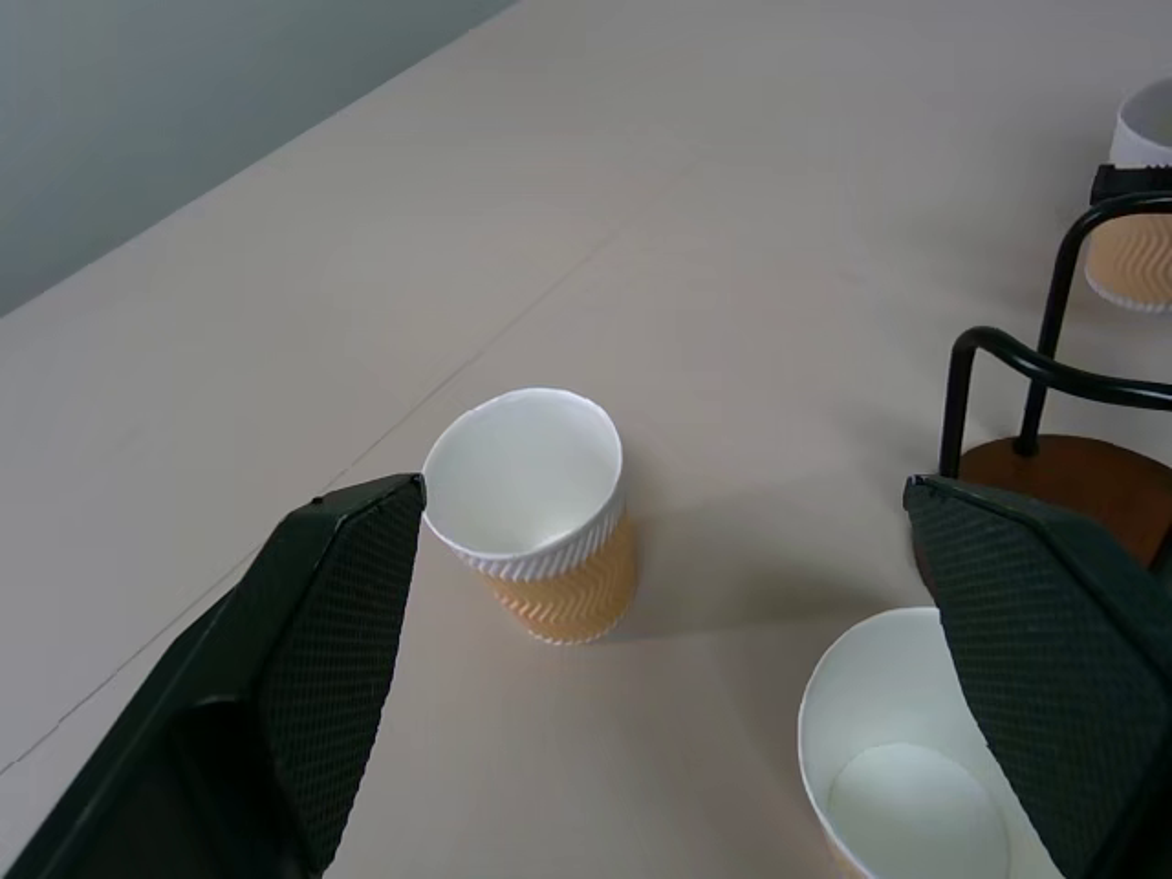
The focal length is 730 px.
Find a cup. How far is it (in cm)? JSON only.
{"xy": [522, 475], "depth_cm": 28.7}
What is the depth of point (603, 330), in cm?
41.4
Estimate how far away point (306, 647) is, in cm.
6.6
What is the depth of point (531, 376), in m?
0.40
